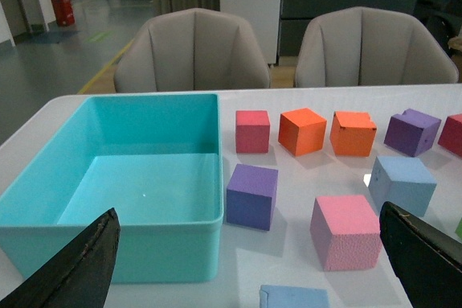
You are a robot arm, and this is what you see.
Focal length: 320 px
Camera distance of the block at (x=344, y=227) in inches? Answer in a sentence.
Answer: It's about 13.4 inches away.
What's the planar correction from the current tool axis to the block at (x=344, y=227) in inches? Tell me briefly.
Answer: About 5.3 inches right and 7.3 inches down.
